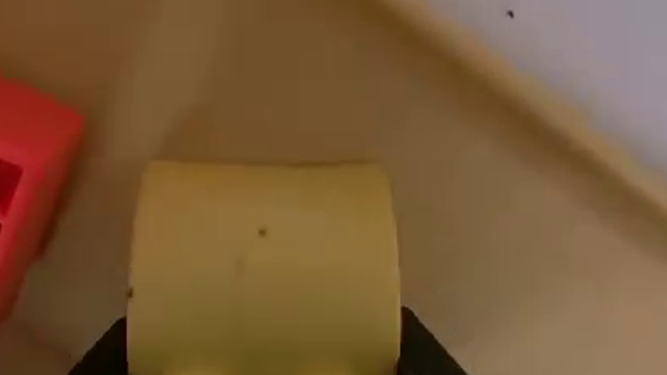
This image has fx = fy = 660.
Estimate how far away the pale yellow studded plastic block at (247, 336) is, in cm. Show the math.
True size ≈ 3.0 cm
Opposite edges: (129, 336), (399, 336)
Apparent size = 399 - 129 = 270 px
Distance = focal length · true size / apparent size = 660 · 3.0 / 270 = 7.3 cm
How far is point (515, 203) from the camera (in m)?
0.093
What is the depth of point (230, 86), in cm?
8.9
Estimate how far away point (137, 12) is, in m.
0.087
